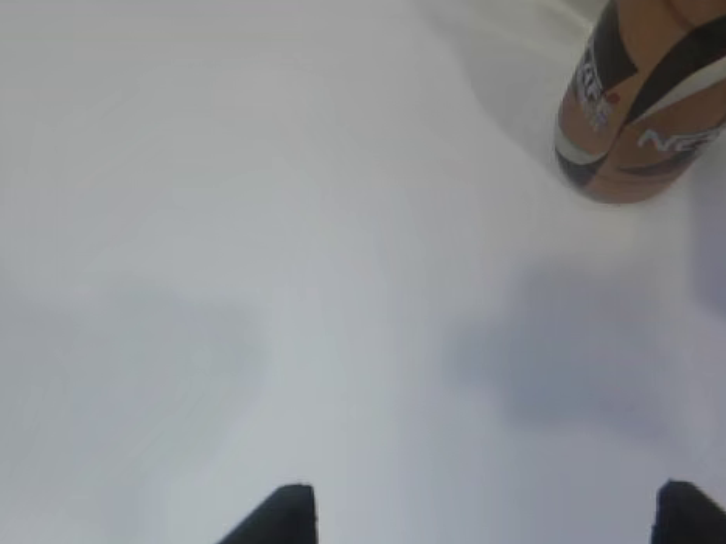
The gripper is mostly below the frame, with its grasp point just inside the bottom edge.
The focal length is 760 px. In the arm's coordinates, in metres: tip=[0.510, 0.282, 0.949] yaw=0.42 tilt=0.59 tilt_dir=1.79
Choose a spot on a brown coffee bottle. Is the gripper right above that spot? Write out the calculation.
Brown coffee bottle: at (659, 98)
Where the gripper would land: (416, 516)
Offset right in the picture ≈ 0.068 m
Offset up in the picture ≈ 0.133 m
Picture right, in the arm's axes = (cos(yaw), sin(yaw)) = (cos(0.42), sin(0.42)) = (0.913, 0.408)
Picture up, in the arm's axes = (-sin(yaw), cos(yaw)) = (-0.408, 0.913)
Move = offset right × picture right + offset up × picture up = 0.068 × (0.913, 0.408) + 0.133 × (-0.408, 0.913) = (0.008, 0.149) m
Target = tip + move = (0.510, 0.282) + (0.008, 0.149) = (0.518, 0.431) m
Length of the move = √(0.008² + 0.149²) = 0.149 m
Lined up (within 0.02 m)? 0.149 ≥ 0.02, so no
